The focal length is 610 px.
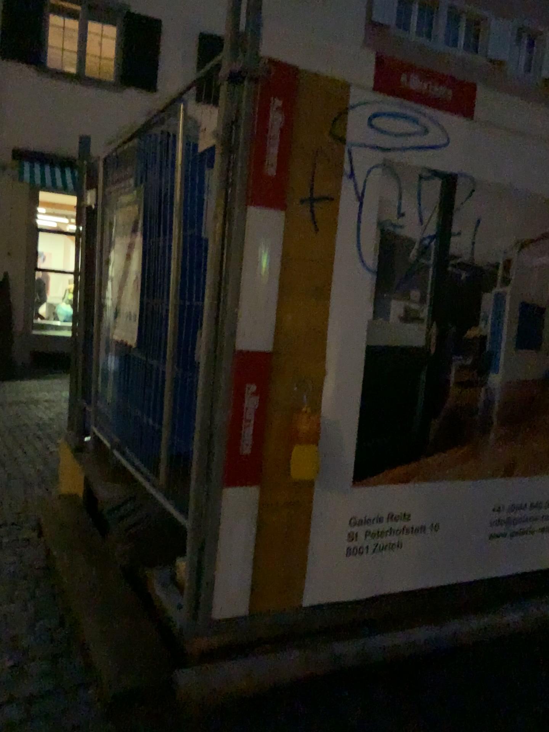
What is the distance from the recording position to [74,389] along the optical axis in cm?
473

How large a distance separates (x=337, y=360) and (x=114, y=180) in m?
2.43

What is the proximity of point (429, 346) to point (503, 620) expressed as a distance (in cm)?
129

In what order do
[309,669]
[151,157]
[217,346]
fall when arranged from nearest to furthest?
[217,346], [309,669], [151,157]

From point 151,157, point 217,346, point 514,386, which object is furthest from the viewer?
point 151,157

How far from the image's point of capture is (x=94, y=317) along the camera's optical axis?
4441 millimetres

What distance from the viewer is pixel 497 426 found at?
2773 millimetres

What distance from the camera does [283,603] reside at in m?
2.38

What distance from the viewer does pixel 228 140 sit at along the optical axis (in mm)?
2100

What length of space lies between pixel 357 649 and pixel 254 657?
405 millimetres

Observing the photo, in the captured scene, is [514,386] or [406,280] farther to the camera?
[514,386]

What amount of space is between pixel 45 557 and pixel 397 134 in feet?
9.62

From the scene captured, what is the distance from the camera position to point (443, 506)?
269cm

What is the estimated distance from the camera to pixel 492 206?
8.59ft

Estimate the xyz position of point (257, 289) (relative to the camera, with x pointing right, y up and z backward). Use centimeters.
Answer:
(-6, 24, -215)

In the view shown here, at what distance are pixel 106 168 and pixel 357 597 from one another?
125 inches

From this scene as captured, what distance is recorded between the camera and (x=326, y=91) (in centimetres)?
220

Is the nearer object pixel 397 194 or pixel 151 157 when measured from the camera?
pixel 397 194

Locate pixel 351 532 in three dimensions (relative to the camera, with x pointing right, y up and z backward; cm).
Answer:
(32, -70, -247)

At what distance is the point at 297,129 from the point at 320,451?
1.19 m

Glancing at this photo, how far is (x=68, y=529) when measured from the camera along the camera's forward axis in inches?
136

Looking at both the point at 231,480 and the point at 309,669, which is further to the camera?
the point at 309,669

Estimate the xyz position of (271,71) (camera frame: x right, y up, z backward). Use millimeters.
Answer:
(-6, 971, -2068)
